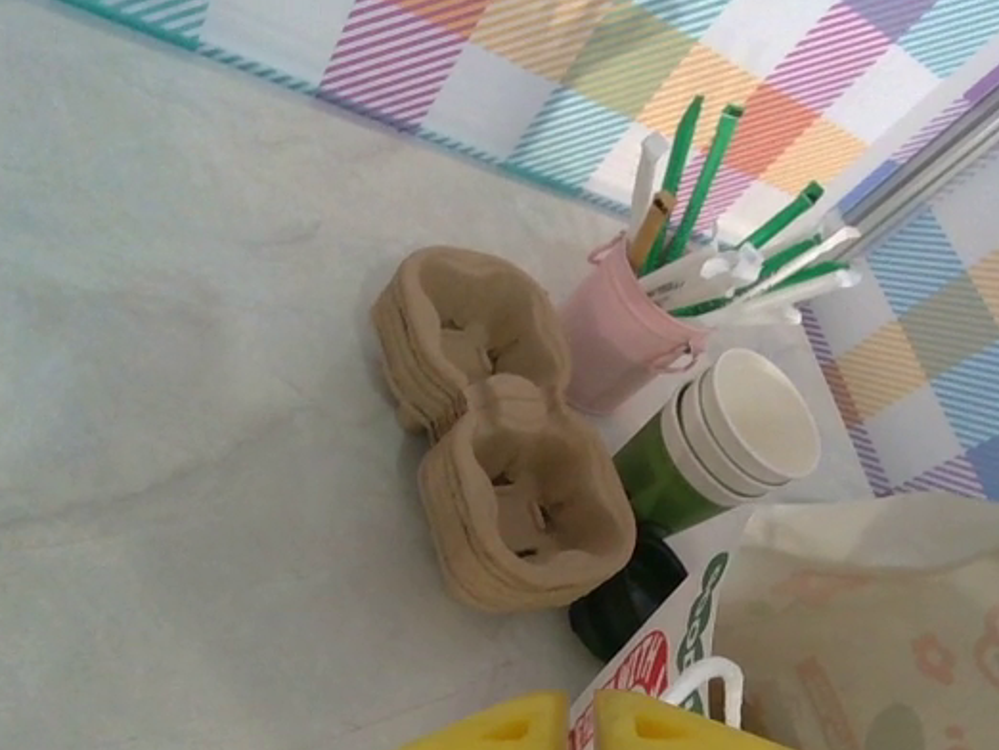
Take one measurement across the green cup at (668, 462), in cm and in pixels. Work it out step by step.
Actual size: about 7.0 cm
Opposite edges: (644, 425), (704, 519)
Size in pixels = sqrt((704 - 644)^2 + (519 - 425)^2) = 112 px
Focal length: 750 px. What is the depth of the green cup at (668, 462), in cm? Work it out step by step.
Distance = focal length * actual size / size in pixels = 750 * 7.0 / 112 = 46.9 cm
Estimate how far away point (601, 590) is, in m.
0.442
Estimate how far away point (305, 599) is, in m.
0.379
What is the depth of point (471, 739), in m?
0.077
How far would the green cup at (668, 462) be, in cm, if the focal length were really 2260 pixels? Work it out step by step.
Distance = focal length * actual size / size in pixels = 2260 * 7.0 / 112 = 141.2 cm
